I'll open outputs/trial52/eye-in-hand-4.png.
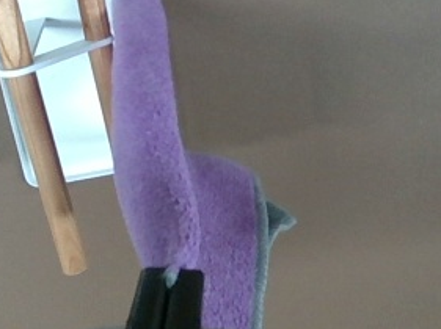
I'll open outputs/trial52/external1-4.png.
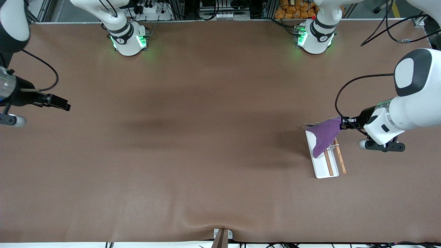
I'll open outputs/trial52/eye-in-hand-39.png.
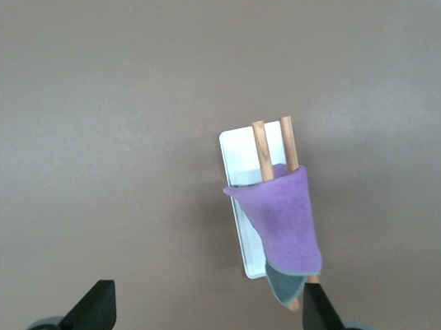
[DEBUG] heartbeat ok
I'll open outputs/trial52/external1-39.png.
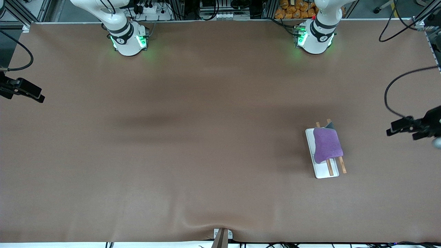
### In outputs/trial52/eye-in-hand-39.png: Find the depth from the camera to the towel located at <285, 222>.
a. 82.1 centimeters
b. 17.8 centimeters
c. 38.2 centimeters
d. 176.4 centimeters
c

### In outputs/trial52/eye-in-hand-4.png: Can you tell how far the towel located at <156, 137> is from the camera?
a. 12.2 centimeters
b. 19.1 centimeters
b

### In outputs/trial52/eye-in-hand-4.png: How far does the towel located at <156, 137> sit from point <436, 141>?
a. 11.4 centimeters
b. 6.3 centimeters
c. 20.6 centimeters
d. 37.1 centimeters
d

